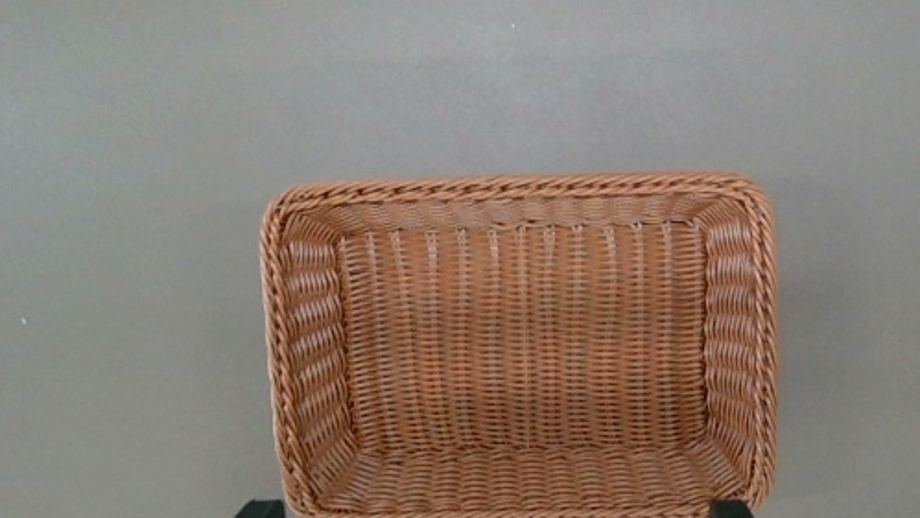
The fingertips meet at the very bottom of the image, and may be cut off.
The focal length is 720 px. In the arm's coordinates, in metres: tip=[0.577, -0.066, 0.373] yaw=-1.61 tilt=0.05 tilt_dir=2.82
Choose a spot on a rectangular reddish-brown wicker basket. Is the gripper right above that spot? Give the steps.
Rectangular reddish-brown wicker basket: pixel (504, 349)
Going straight down, the gripper lands at: (538, 259)
Gap right in the image ≈ -0.027 m
Gap up in the image ≈ -0.068 m
Image right, in the arm's axes = (cos(yaw), sin(yaw)) = (cos(-1.61), sin(-1.61)) = (-0.039, -0.999)
Image up, in the arm's axes = (-sin(yaw), cos(yaw)) = (0.999, -0.039)
Move = gap right × image right + gap up × image up = -0.027 × (-0.039, -0.999) + (-0.068) × (0.999, -0.039) = (-0.067, 0.030) m
Goal = tip + move = (0.577, -0.066) + (-0.067, 0.030) = (0.510, -0.036) m
Distance to move = √((-0.067)² + 0.030²) = 0.073 m
Lined up (within 0.02 m)? 0.073 ≥ 0.02, so no
